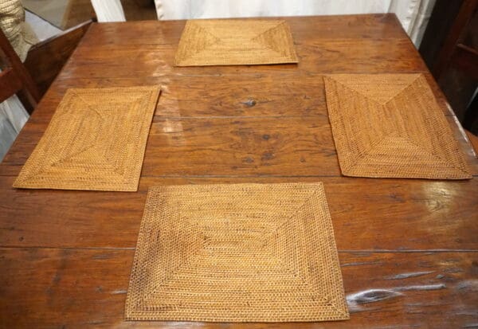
If you measured straight from the point at [463, 149] to the tan colored placemat at [236, 255] with a ruler, what would you get? Reply in plain English.

I'd say 65.6 cm.

How far back from the lens is the tan colored placemat at [236, 255]? Reply in plain English.

That's 87.9 cm.

From the camera, how far is the point at [93, 257]? Reply in plain English.

Roughly 89.6 cm from the viewpoint.

Give me the range from the camera to the point at [41, 167]. Reply in plain English.

Approximately 105.7 cm.

Estimate how far from the lens the point at [463, 149] is. Reply in plain English.

106.3 cm from the camera.

How much distance separates the camera from the point at [63, 140]? Reply in plain English.

Looks like 112.3 cm.

